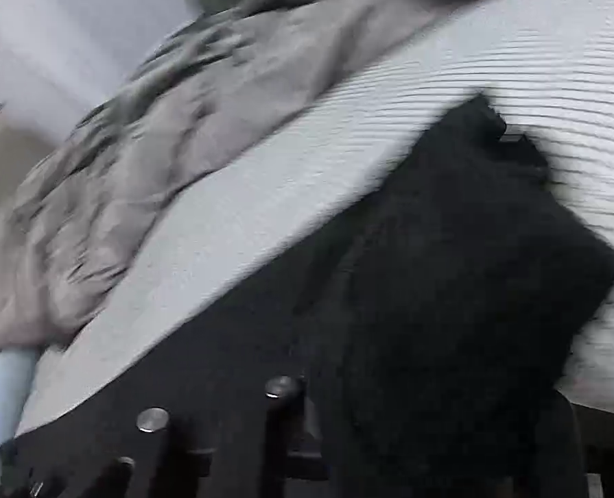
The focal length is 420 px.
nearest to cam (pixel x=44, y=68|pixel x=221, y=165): pixel x=221, y=165
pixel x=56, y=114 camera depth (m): 1.859
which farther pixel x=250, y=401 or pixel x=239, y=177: pixel x=239, y=177
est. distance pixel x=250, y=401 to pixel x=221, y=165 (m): 0.644
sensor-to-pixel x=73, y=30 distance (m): 1.608
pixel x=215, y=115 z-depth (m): 0.675
